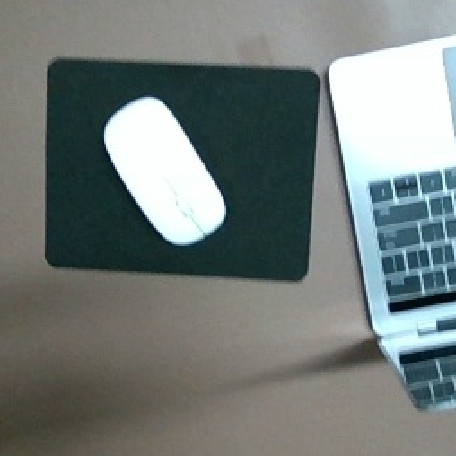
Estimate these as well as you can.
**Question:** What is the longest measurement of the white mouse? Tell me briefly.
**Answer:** 11.4 centimeters, roughly.

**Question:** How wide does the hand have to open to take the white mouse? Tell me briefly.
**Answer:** Roughly 5.7 centimeters.

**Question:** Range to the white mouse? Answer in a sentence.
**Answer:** I'd say 51.1 centimeters.

